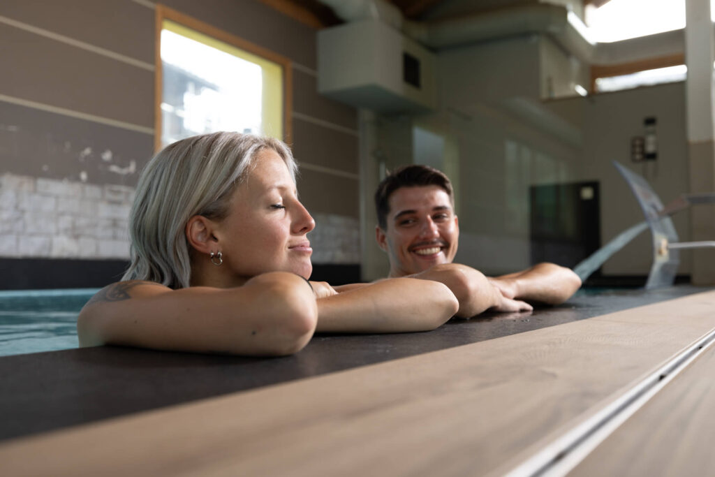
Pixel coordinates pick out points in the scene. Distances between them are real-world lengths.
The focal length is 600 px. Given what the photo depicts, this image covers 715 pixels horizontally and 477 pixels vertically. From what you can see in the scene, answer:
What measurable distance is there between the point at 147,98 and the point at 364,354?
6319 mm

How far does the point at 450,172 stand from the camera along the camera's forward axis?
9469mm

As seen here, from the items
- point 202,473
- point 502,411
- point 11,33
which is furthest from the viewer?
point 11,33

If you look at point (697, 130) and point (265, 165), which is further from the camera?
point (697, 130)

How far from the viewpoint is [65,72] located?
5.91m

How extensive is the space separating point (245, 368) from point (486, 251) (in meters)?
8.59

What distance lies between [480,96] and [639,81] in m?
2.28

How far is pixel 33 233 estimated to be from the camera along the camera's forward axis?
560 centimetres

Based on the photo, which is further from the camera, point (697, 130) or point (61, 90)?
point (697, 130)

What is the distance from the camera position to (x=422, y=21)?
9.85 metres

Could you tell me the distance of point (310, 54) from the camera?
29.1 ft

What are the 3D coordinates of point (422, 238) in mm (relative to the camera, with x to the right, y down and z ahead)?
(287, 0, 2650)

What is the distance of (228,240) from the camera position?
1416 mm

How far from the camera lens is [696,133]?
6.95 meters

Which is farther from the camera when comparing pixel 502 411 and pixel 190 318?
pixel 190 318

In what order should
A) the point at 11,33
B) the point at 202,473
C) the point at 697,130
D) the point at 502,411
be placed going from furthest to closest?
the point at 697,130, the point at 11,33, the point at 502,411, the point at 202,473

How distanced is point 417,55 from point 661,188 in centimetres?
408

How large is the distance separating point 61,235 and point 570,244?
21.7ft

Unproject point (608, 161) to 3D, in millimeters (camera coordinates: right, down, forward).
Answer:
(3545, -1085, 8438)

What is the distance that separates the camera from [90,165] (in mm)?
6078

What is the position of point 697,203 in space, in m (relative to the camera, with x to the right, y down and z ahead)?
(3.19, -0.33, 5.61)

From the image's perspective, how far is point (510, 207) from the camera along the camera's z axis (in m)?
9.12

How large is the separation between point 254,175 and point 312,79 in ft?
25.4
